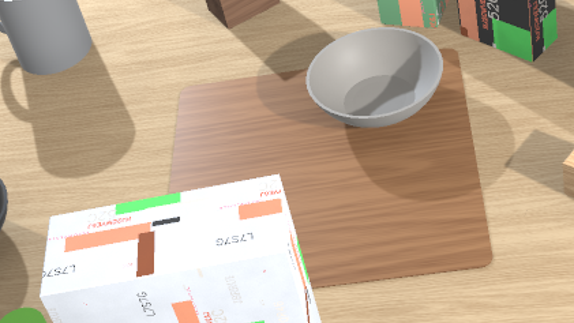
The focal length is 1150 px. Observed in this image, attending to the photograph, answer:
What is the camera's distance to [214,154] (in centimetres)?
107.4

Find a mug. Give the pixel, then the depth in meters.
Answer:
(38, 17), 1.164 meters

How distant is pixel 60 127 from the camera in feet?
3.77

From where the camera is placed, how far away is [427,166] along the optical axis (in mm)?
1009

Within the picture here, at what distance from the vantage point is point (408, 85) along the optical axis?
3.555 feet

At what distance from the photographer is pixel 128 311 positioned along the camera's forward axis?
726 millimetres

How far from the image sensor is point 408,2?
3.710ft

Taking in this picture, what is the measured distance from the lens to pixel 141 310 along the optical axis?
0.73m

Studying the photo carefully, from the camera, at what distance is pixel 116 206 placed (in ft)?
2.47
